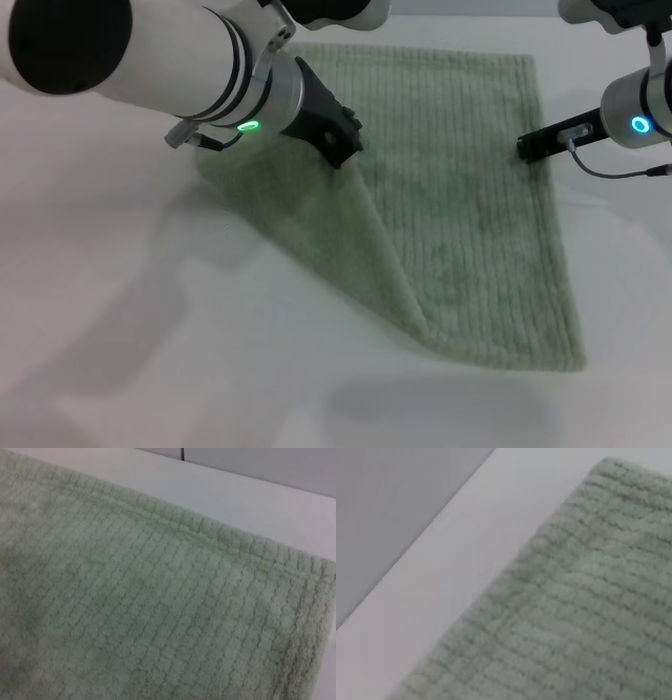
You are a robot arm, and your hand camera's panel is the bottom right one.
Between the spot at pixel (517, 546) and the spot at pixel (658, 657), the nearer to the camera turns out to be the spot at pixel (658, 657).
Between the spot at pixel (456, 591) and the spot at pixel (353, 495), the distance is 2.9 inches.
The vector from the spot at pixel (342, 613) to the spot at pixel (517, 546) has a length of 4.1 inches.
